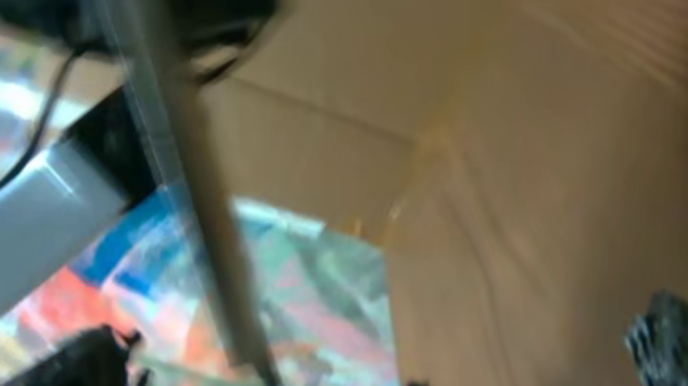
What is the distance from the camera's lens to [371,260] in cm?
97.9

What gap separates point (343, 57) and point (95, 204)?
0.54 meters

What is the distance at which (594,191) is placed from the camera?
1.285ft

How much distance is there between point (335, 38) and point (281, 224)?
350mm

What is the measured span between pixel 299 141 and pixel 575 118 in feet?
1.58

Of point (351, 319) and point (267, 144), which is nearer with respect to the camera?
point (267, 144)

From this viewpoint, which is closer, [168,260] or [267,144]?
[267,144]

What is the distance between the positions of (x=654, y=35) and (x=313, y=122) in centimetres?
52.9

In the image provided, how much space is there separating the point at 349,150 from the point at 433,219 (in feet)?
0.70

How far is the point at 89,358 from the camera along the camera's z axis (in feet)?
0.29

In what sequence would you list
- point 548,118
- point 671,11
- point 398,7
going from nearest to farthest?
point 671,11, point 548,118, point 398,7

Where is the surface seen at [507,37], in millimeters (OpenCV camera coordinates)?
(212, -202, 644)

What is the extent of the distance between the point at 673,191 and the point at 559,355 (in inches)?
5.69

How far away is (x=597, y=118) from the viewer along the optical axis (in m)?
0.41

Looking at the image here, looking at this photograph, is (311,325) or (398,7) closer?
(398,7)

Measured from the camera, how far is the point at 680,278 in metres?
0.29

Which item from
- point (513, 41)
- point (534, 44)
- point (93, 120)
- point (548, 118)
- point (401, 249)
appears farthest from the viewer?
point (401, 249)

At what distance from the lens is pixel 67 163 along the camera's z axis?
0.910 feet

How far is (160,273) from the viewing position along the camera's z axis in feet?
3.26

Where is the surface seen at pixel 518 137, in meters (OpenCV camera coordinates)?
(0.186, -0.059, 0.535)

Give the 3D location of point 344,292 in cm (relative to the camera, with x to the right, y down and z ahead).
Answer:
(0.3, 19.3, 101.3)

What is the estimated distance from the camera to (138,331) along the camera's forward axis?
3.470 ft

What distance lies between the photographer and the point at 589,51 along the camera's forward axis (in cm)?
45.2
